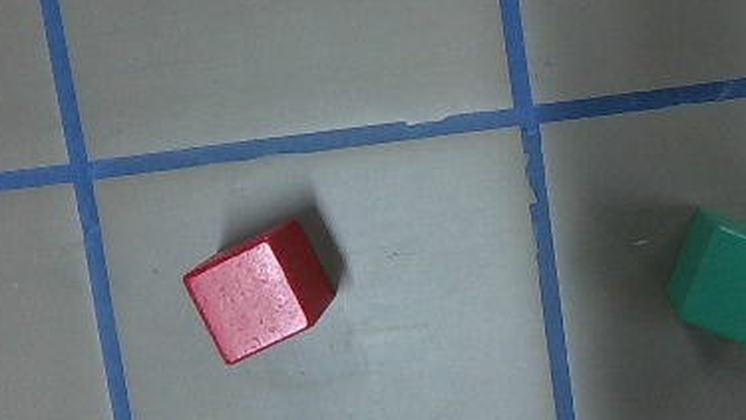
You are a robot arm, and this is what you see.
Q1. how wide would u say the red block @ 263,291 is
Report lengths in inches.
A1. 2.5in.

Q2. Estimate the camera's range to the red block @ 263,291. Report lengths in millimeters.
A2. 445mm.

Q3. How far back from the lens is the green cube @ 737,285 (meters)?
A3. 0.435m.

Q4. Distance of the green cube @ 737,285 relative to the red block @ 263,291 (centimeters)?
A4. 22.6cm.

